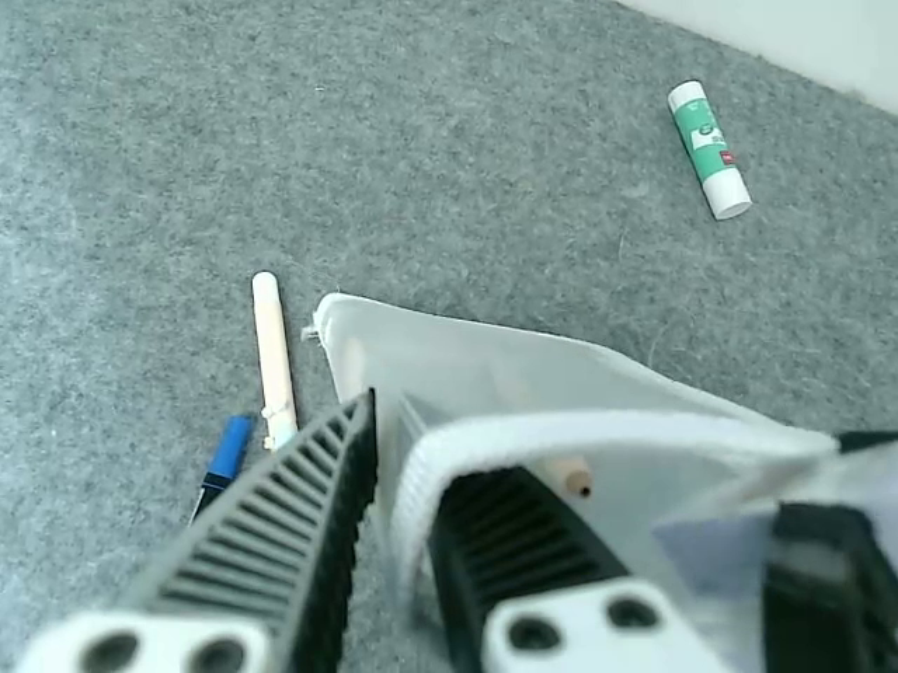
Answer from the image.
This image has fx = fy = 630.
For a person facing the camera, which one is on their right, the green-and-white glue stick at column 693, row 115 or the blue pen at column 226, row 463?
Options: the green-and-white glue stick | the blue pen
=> the blue pen
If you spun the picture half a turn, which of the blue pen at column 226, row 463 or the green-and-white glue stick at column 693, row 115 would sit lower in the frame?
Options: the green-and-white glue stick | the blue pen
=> the green-and-white glue stick
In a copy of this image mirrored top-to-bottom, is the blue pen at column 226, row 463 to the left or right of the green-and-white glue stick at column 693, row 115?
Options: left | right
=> left
